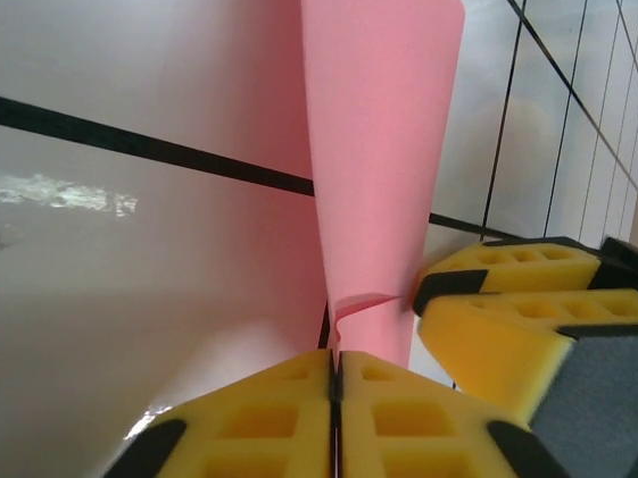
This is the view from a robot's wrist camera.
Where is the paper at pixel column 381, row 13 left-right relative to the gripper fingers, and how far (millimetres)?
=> 12 mm to the right.
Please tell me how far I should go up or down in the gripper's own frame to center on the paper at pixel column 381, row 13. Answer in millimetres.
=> 66 mm up.
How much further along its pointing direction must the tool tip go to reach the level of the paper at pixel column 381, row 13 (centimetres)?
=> 6.6 cm.
